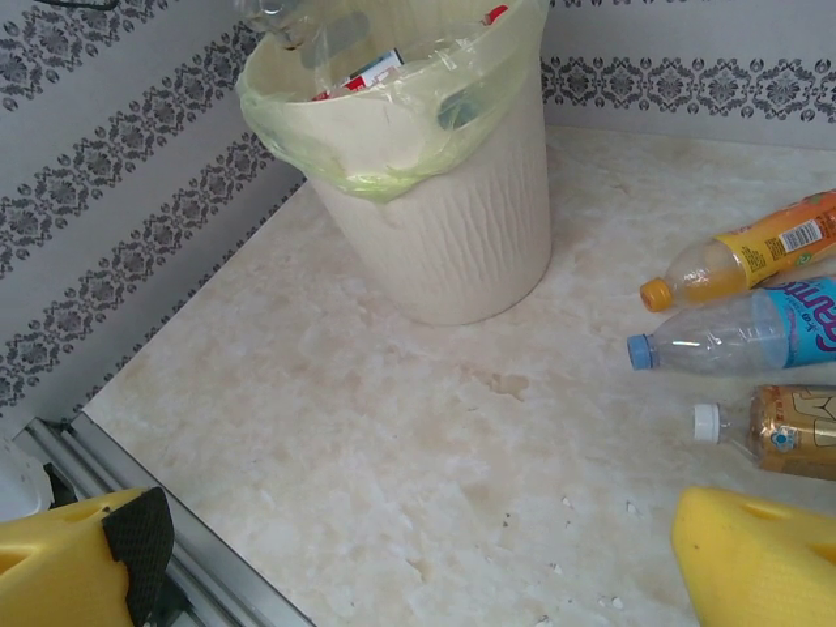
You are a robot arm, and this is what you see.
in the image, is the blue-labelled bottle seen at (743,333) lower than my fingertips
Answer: No.
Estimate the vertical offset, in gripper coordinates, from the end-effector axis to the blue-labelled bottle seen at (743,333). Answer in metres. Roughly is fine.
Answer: The up/down move of the end effector in its own frame that lines it up with the blue-labelled bottle seen at (743,333) is 0.12 m down.
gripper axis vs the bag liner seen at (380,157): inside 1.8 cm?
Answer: No.
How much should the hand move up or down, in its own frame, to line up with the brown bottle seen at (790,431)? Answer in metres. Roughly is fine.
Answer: The up/down move of the end effector in its own frame that lines it up with the brown bottle seen at (790,431) is 0.16 m down.
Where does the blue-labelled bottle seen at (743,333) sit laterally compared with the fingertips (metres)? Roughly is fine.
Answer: For the blue-labelled bottle seen at (743,333): 0.27 m to the right.
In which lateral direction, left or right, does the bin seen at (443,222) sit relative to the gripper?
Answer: Looks like right.
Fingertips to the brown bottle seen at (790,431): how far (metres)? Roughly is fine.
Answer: Looks like 0.38 m.
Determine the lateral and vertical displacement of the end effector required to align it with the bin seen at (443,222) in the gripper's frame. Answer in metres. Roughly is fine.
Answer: To center the bin seen at (443,222) on the tool axis, the gripper moves 0.02 m to the right and 0.05 m down.
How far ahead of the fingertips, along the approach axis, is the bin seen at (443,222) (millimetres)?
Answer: Close to 378 mm.
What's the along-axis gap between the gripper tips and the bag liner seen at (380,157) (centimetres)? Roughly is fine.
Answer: 34 cm more.
